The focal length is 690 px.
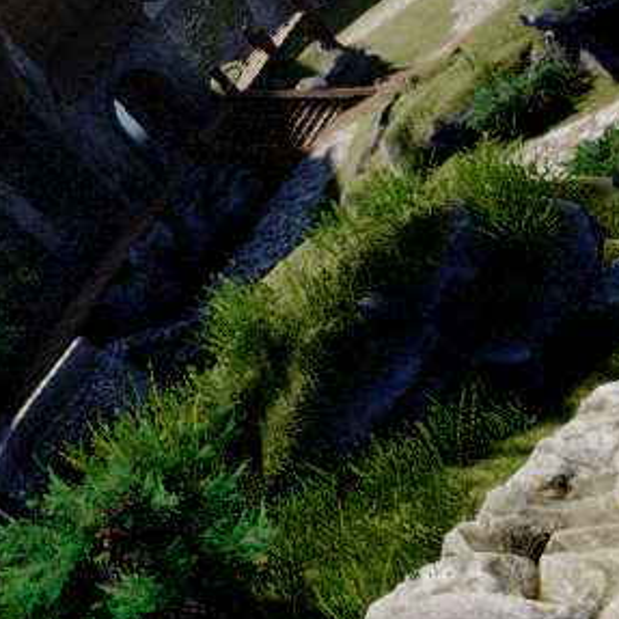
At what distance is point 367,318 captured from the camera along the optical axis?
6183 mm

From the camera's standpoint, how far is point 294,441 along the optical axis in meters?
5.69

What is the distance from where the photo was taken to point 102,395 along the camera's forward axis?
17322mm

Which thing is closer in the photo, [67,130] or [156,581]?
[156,581]

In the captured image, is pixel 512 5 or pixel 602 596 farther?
pixel 512 5

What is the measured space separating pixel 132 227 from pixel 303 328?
20574 millimetres

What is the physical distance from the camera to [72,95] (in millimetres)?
25665

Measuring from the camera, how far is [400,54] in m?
31.1

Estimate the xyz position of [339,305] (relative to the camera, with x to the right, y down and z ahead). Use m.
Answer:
(0.21, 0.00, 6.39)

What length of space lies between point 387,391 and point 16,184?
2473 centimetres

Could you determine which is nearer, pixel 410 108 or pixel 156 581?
pixel 156 581

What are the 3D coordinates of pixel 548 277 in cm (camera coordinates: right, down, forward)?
(192, -21, 647)

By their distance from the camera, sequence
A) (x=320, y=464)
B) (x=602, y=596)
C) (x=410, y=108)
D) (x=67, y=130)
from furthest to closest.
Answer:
(x=67, y=130) → (x=410, y=108) → (x=320, y=464) → (x=602, y=596)

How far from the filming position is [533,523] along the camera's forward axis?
330 centimetres

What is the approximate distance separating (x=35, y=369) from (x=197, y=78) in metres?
14.8

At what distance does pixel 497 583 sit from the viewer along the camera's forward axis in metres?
2.89

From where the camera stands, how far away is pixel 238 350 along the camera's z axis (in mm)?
6652

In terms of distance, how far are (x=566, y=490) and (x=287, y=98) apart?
24.5 metres

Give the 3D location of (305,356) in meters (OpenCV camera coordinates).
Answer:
(-0.08, 0.44, 6.12)

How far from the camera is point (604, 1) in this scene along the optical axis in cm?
1334

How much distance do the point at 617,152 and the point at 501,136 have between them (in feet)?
16.2

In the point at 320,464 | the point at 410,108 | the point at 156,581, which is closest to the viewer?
the point at 156,581

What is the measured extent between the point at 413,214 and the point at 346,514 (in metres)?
3.58
